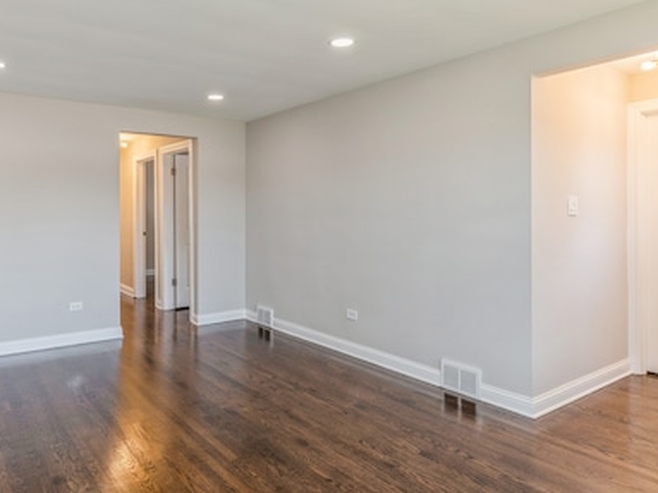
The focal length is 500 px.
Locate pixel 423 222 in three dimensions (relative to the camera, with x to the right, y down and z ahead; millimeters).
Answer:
(697, -192, 4001)

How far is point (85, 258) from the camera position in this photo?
4.63m

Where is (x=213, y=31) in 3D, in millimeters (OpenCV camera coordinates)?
(-703, -1300, 2882)

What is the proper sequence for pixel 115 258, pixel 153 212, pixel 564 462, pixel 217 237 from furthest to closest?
pixel 153 212 > pixel 217 237 > pixel 115 258 > pixel 564 462

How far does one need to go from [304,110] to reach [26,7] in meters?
3.00

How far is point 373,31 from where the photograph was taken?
10.1 ft

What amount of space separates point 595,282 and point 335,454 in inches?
94.7

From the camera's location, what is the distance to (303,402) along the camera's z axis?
3.49m

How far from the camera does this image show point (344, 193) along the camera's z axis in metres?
4.66

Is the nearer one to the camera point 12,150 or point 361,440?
point 361,440

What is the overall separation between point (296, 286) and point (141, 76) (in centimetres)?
260

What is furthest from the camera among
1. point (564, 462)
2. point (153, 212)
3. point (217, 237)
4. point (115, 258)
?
point (153, 212)

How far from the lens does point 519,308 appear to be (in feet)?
11.4

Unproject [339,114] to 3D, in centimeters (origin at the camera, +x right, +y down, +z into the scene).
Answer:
(7, -124, 467)

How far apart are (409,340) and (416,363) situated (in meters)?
0.18

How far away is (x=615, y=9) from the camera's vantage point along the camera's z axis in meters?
2.94

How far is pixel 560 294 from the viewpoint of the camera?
12.0 ft

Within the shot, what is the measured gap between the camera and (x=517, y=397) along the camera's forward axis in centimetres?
351

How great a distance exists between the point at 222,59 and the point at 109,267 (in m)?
2.55

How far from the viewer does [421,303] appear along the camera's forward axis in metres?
4.07

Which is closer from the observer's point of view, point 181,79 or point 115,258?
point 181,79

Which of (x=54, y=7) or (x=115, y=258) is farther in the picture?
(x=115, y=258)

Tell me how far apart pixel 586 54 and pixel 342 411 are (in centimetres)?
261
